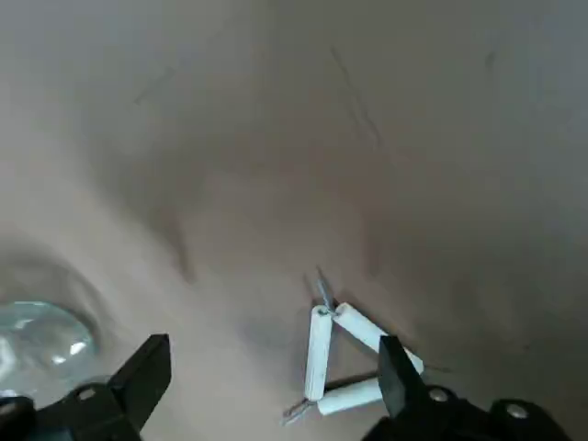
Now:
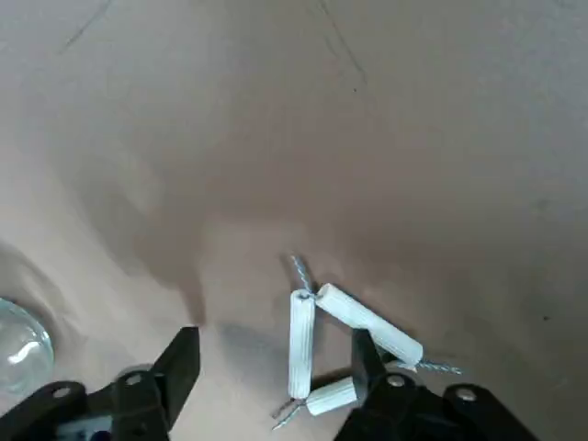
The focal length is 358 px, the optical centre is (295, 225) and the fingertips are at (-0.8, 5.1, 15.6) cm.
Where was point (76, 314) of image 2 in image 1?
[118, 321]
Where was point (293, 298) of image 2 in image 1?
[313, 313]
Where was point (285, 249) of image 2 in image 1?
[307, 270]
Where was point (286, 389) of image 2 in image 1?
[301, 391]
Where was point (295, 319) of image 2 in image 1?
[314, 331]
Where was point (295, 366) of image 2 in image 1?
[311, 372]
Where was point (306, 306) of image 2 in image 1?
[324, 321]
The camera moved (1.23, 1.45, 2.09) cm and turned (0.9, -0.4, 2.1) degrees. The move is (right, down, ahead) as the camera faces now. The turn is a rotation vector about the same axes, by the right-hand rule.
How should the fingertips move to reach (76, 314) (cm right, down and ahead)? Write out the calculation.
Same point in image 1: (118, 321)
Lens distortion: small
Without the rotation = (118, 321) rotated by (-0.9, 0.4, -2.1) degrees = (124, 333)
Shift in x = 124 - 76 = 48 px
Pixels from centre = 124 - 295 = -171 px
Depth = (focal length * move right - pixels from centre * move ahead) / shift = (358 * 1.23 - (-171) * 2.09) / 48 = (440.34 - (-357.39)) / 48 = 797.73 / 48 = 16.6 cm
Right of the camera ~ -10.3 cm
Down from the camera ~ 4.2 cm
Offset = (right, down, depth) - fingertips = (-10.3, 4.2, 16.6) - (-0.8, 5.1, 15.6) = (-9.5, -0.9, 1.0) cm
Between the fingers? no
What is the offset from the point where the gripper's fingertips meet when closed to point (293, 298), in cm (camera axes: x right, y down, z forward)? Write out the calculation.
Same point in image 1: (313, 313)
Lens distortion: small
Without the rotation = (313, 313) rotated by (-0.9, 0.4, -2.1) degrees = (319, 318)
Shift in x = 319 - 293 = 26 px
Pixels from centre = 319 - 295 = 24 px
Depth = (focal length * move right - pixels from centre * move ahead) / shift = (358 * 1.23 - 24 * 2.09) / 26 = (440.34 - 50.16) / 26 = 390.18 / 26 = 15.0 cm
Right of the camera = (x - centre x) * depth / focal length = (293 - 295) * 15.0 / 358 = -0.1 cm
Down from the camera = (y - centre y) * depth / focal length = (298 - 225) * 15.0 / 358 = 3.1 cm
Offset = (right, down, depth) - fingertips = (-0.1, 3.1, 15.0) - (-0.8, 5.1, 15.6) = (0.7, -2.0, -0.6) cm
Between the fingers? no
